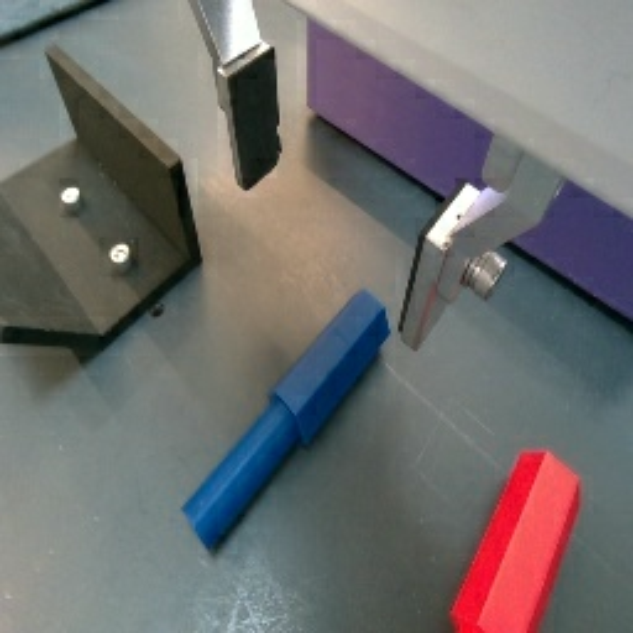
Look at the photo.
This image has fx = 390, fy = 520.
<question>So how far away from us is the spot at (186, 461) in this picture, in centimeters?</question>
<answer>15.4 cm</answer>
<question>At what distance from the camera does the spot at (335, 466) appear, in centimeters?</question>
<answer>15.4 cm</answer>
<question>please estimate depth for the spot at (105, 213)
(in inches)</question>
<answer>8.3 in</answer>
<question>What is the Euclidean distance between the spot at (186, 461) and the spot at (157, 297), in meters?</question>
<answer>0.068 m</answer>
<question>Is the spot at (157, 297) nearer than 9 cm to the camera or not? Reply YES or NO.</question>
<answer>NO</answer>
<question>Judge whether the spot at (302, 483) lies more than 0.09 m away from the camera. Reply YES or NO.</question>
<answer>YES</answer>
